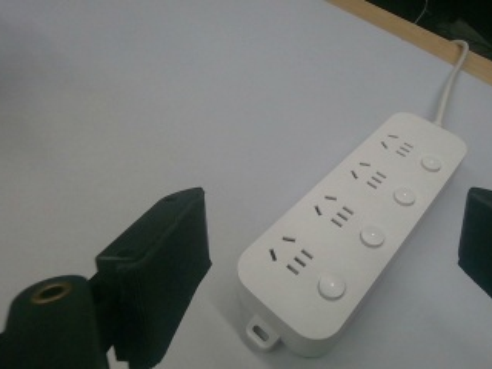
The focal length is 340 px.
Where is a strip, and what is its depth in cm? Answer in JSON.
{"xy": [355, 231], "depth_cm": 20.3}
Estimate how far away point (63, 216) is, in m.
0.230
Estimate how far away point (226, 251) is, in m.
0.223
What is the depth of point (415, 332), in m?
0.199
